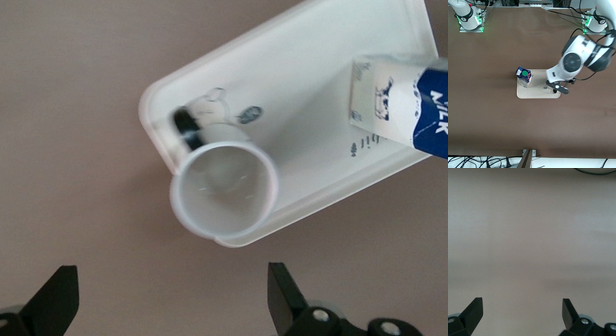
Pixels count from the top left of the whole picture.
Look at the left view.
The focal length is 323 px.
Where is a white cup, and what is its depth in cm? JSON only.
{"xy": [224, 188], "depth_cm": 37.5}
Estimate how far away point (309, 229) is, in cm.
40.1
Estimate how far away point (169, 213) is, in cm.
38.6
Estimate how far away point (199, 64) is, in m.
0.334
